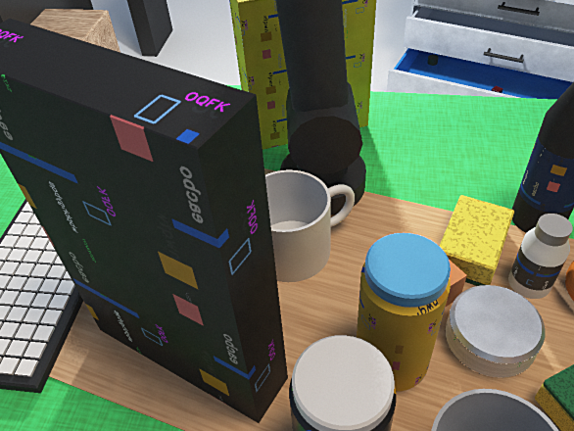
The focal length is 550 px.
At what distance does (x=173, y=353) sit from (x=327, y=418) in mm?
187

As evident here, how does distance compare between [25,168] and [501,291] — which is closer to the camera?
[25,168]

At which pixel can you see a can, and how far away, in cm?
[495, 331], 49.9 cm

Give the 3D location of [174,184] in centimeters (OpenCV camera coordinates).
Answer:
(-6.0, -1.6, 29.1)

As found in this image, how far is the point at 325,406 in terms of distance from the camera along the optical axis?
13.79 inches

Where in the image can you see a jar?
[342,399]

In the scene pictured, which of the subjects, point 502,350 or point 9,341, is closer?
point 502,350

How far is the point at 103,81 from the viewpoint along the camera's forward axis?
30.3cm

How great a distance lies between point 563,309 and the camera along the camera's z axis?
55.2 cm

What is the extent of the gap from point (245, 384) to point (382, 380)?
4.98 inches

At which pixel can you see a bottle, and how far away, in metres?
[541,257], 0.519 metres

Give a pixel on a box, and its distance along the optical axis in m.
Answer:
(145, 202), 0.322 m

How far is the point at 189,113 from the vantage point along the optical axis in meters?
0.278

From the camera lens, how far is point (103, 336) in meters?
0.559

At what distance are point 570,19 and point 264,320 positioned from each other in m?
1.578

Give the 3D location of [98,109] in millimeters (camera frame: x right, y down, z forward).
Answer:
(-98, -55, 285)

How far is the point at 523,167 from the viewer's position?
0.700 meters

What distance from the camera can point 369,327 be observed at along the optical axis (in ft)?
1.451

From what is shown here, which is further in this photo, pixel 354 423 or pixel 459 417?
pixel 459 417

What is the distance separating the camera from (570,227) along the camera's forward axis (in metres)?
0.508

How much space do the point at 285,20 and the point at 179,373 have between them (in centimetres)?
34.5
